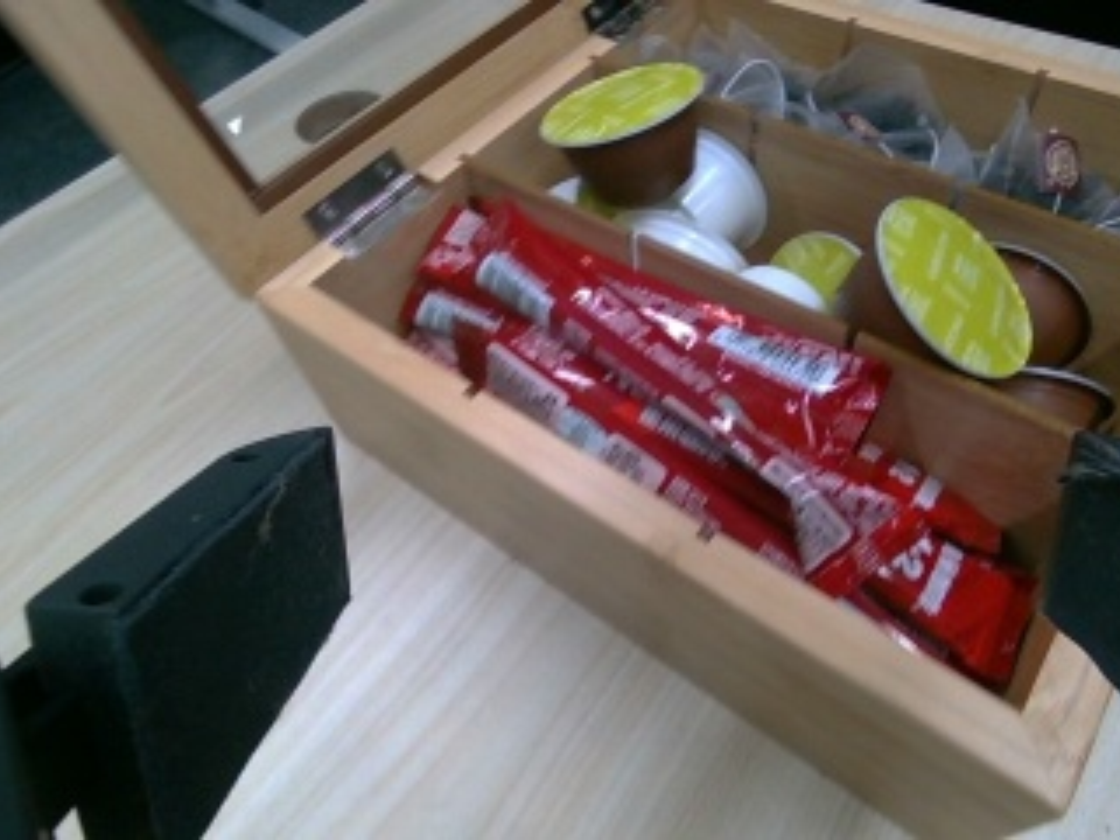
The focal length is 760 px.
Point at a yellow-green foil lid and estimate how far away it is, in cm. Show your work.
Location: (953, 288)
Opposite edges: (890, 204), (1014, 369)
Span in pixels = √((1014 - 890)² + (369 - 204)²) = 206 px
True span ≈ 5.3 cm
Depth = focal length · true span / span in pixels = 760 · 5.3 / 206 = 19.6 cm
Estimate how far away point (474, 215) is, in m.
0.247
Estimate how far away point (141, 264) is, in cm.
35.0
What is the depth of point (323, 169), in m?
0.232
